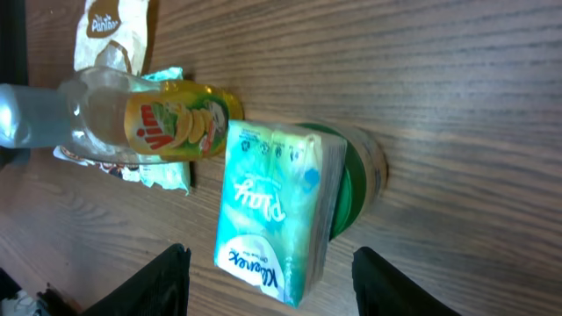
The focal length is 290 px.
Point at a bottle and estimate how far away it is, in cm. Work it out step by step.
Location: (124, 118)
Opposite edges: (112, 162), (125, 73)
Apparent size = √((125 − 112)² + (162 − 73)²) = 90 px
True size ≈ 5.5 cm
Distance = focal length × true size ÷ apparent size = 290 × 5.5 ÷ 90 = 17.7 cm
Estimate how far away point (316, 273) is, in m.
0.129
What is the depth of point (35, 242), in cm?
54.4
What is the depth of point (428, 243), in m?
0.189
